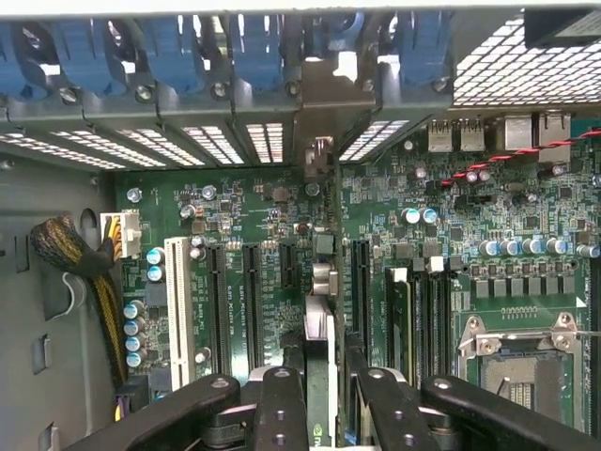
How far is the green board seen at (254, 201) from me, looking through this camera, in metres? 0.209m or so.
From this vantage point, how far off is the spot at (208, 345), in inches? It's roughly 8.2in from the lens.
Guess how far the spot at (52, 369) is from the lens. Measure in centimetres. Somewhere near 15.7cm.
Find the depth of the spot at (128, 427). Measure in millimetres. Maybe 81mm.
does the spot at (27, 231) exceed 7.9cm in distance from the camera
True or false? true
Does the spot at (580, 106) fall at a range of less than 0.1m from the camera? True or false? false
